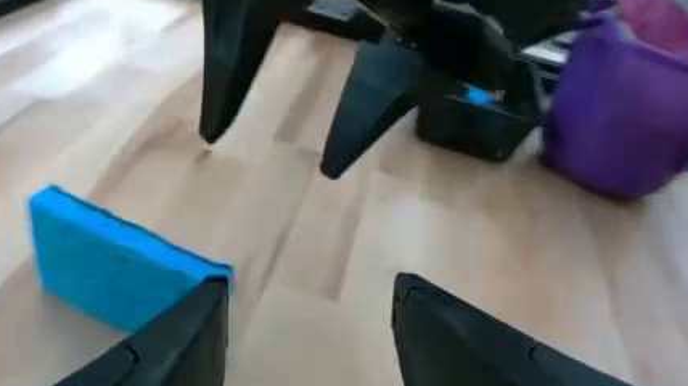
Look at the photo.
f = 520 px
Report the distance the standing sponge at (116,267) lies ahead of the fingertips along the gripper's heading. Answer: 11.9 cm
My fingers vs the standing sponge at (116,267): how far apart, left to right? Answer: 8.0 cm to the left
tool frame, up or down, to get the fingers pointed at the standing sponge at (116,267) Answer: down
